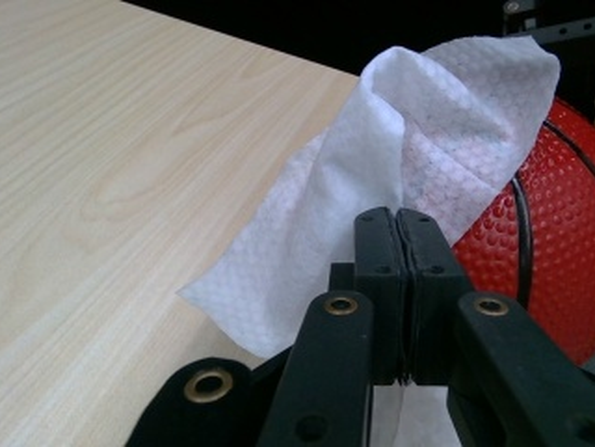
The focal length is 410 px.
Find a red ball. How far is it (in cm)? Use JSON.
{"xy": [545, 250], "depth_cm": 11.7}
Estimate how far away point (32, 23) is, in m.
0.327
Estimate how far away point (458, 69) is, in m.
0.121
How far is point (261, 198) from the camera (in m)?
0.246
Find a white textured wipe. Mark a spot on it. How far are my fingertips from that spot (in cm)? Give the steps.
Where the fingertips would meet: pixel (393, 250), depth ≈ 11.4 cm
White textured wipe: pixel (423, 146), depth ≈ 11.8 cm
Ahead = object depth − fingertip depth = 11.8 − 11.4 = 0.4 cm
Right of the fingertips ≈ 0.9 cm
Down from the fingertips ≈ -3.0 cm
Straight-line distance = √(ahead² + right² + down²) = √(0.4² + 0.9² + (-3.0)²) = 3.2 cm
